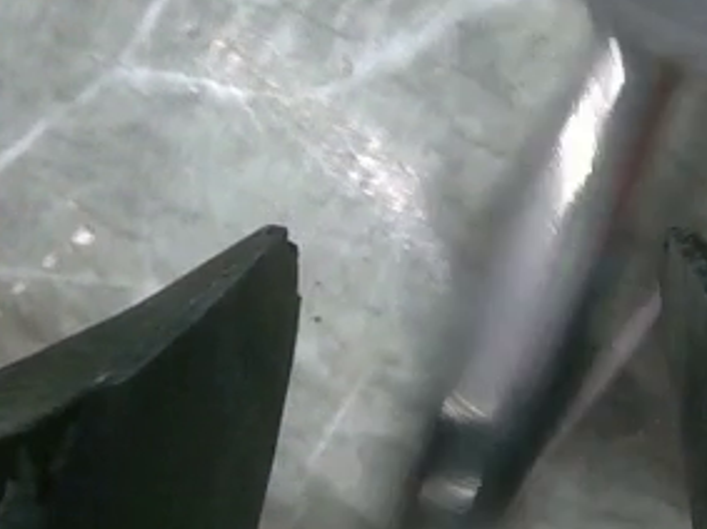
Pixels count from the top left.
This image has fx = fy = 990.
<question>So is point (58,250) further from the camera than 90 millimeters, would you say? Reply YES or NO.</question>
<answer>YES.</answer>
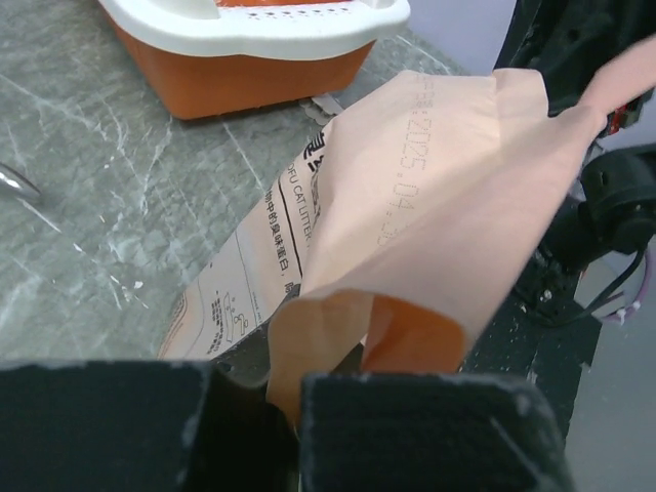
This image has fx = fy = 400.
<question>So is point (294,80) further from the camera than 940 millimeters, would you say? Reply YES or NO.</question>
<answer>NO.</answer>
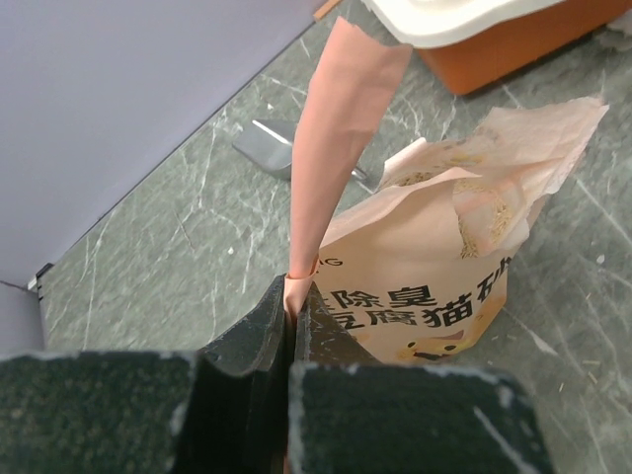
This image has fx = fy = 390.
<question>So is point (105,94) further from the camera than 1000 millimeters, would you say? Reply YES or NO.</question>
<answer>NO.</answer>
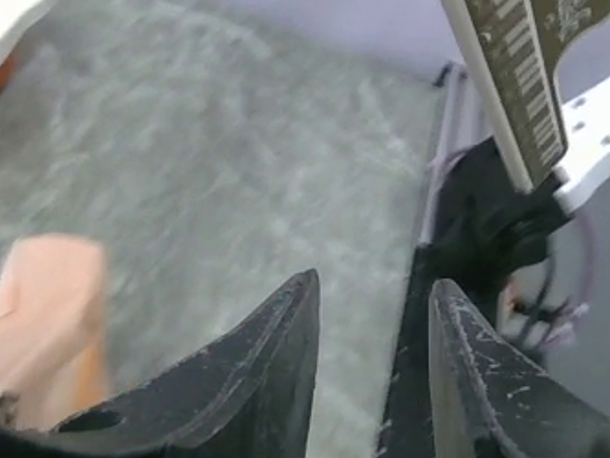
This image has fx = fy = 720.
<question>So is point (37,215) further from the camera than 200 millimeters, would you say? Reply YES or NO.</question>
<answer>YES.</answer>
